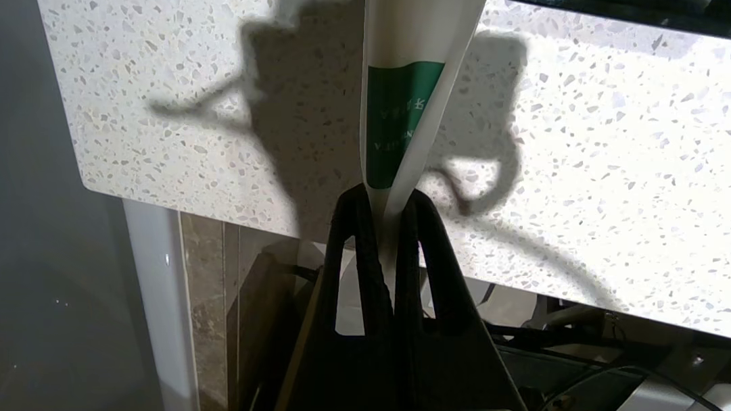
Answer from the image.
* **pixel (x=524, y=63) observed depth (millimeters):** 183
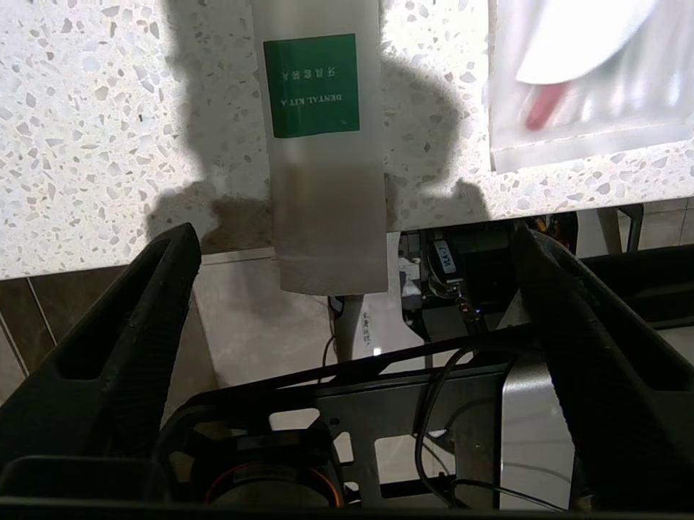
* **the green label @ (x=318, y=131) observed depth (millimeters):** 148
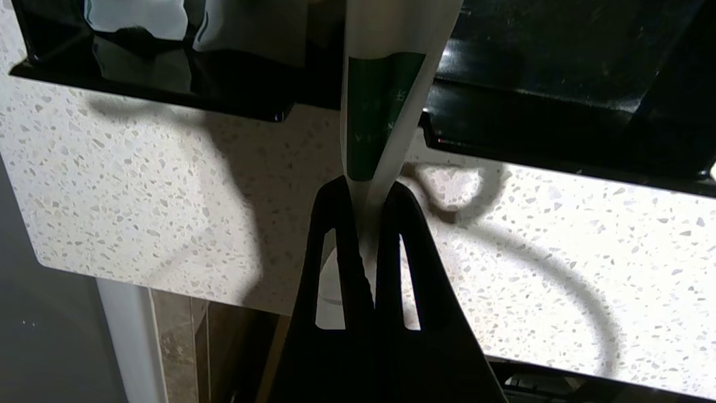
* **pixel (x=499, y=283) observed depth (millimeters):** 226
